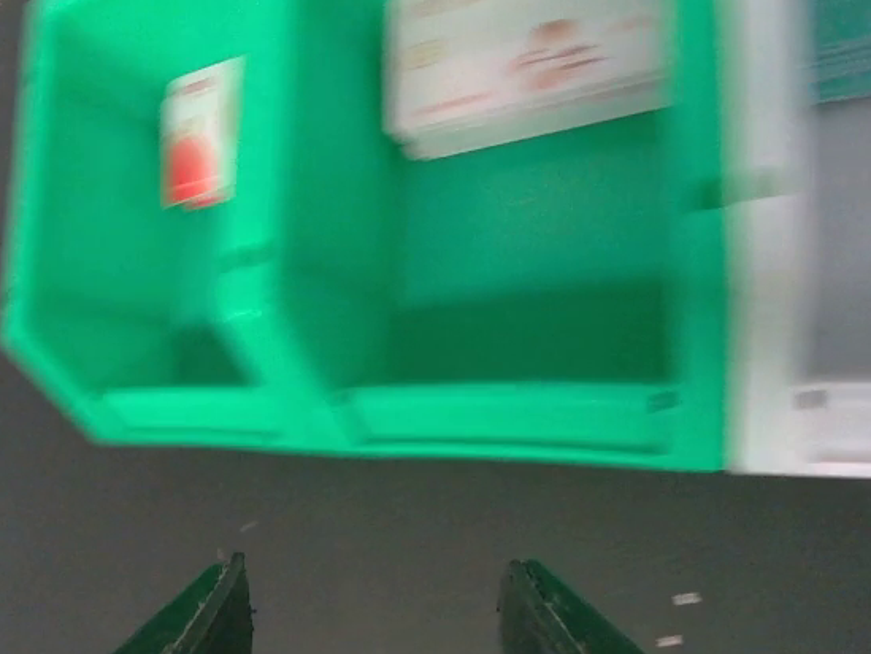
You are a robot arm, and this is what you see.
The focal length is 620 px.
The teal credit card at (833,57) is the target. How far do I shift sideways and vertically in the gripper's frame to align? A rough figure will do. right by 12 centimeters and up by 8 centimeters
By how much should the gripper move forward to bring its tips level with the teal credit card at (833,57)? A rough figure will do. approximately 12 centimeters
